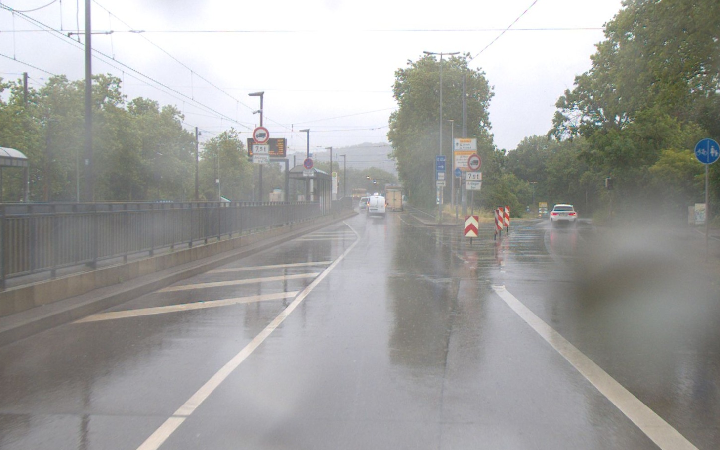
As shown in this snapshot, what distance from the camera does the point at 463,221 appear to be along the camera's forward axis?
1152 inches

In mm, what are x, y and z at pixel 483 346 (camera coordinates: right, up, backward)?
(4492, -4241, -29018)

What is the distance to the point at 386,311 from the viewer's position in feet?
95.6

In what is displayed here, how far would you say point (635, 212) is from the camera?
178 ft

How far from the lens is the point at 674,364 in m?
7.71

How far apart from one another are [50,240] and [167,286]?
11.0ft

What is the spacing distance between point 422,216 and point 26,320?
69.1 ft

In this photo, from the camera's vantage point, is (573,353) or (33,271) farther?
(33,271)

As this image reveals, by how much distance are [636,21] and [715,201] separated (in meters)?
24.9

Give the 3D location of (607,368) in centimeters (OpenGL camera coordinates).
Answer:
(232, -128, -740)

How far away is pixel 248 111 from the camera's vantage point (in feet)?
93.0

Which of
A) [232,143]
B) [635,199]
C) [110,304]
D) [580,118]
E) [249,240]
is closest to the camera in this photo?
[110,304]

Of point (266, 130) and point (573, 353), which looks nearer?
point (573, 353)

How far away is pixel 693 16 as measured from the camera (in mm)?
25243

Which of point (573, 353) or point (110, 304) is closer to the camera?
point (573, 353)

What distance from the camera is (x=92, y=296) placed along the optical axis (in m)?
11.5

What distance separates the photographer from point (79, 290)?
458 inches

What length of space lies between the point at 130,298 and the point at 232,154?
16536mm

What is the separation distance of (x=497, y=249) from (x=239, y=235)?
13.7 metres

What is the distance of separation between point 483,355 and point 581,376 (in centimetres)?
2202

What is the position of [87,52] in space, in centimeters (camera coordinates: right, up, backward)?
(-427, 259, -1280)

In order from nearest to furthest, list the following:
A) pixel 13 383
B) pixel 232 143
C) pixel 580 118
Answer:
pixel 13 383 → pixel 232 143 → pixel 580 118

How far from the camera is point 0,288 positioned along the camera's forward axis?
974cm
